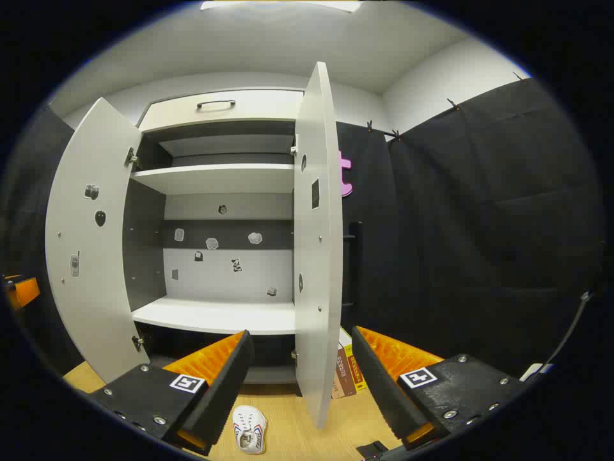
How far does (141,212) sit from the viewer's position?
0.473 meters

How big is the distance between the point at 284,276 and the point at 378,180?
0.621m

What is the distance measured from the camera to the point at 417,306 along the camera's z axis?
2.633 feet

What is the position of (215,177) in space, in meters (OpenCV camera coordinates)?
(-0.255, -0.170, 0.514)

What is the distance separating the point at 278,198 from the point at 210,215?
10.23 inches

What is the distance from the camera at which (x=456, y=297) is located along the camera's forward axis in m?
0.749

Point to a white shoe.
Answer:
[249, 430]

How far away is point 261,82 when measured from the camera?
930 mm

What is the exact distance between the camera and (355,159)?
0.848m

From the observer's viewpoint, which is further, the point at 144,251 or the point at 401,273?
the point at 401,273

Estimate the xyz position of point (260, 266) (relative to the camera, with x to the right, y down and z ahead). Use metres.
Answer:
(-0.162, 0.141, 0.696)

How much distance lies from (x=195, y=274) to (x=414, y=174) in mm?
1141

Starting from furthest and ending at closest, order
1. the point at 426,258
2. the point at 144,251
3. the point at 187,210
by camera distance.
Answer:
the point at 426,258, the point at 187,210, the point at 144,251

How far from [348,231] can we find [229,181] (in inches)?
18.92

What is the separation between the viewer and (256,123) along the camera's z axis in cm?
50.7

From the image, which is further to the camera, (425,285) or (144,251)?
(425,285)

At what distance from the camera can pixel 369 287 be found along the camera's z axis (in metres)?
0.764

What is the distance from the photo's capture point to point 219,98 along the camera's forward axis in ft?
1.524
